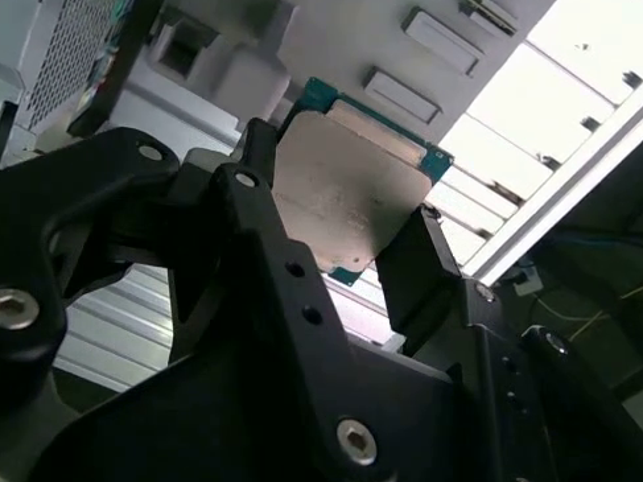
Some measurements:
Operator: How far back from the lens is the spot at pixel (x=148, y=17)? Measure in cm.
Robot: 33.4 cm from the camera.
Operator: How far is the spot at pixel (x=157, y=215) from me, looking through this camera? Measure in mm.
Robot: Around 101 mm.
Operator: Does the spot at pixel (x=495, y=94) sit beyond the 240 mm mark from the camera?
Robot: Yes
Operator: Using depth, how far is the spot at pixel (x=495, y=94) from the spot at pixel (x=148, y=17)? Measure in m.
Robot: About 0.250 m.
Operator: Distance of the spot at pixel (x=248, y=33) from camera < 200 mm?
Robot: No
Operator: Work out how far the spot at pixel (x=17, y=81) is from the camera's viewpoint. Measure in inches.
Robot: Looks like 8.5 in.
